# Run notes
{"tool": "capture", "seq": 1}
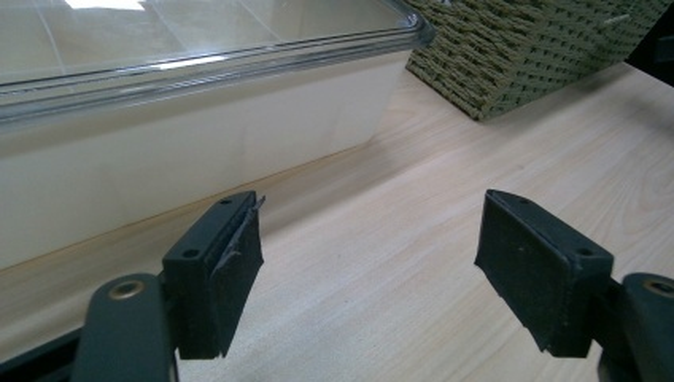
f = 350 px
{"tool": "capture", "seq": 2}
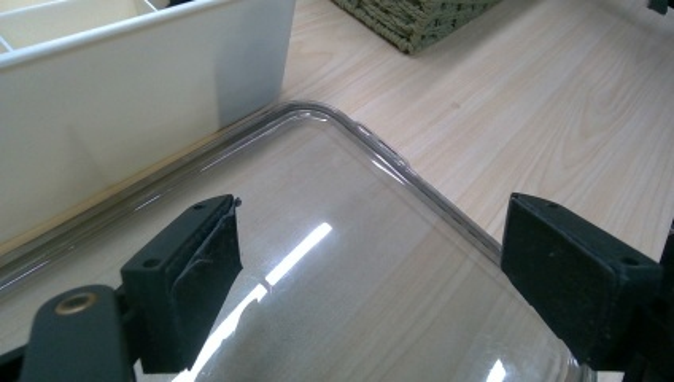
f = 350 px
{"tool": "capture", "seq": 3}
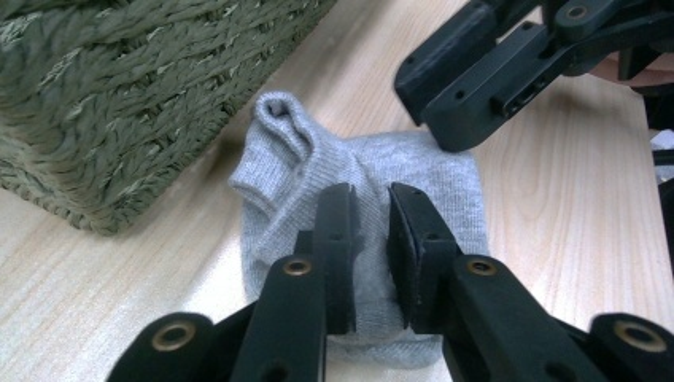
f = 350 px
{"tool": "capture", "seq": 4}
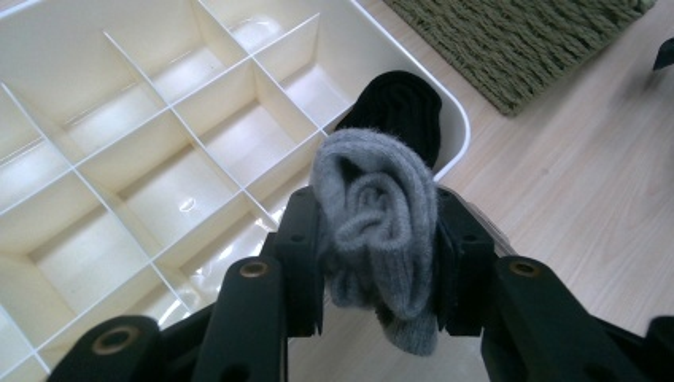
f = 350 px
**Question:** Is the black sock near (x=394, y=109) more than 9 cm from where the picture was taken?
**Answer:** Yes.

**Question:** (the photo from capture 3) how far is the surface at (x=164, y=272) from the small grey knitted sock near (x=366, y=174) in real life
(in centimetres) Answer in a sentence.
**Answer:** My estimate is 6.7 cm.

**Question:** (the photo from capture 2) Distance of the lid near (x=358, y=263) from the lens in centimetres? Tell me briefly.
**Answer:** Around 16.1 cm.

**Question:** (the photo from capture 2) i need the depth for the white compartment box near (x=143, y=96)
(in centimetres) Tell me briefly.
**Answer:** Depth: 12.8 cm.

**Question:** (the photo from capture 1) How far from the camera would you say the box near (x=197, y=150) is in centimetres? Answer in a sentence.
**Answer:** Its depth is about 15.0 cm.

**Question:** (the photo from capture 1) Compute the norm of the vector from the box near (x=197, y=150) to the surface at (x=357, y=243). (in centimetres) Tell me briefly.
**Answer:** About 9.1 cm, straight-line.

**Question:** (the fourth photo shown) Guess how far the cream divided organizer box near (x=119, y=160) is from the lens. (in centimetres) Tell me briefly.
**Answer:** About 19.5 cm from the camera.

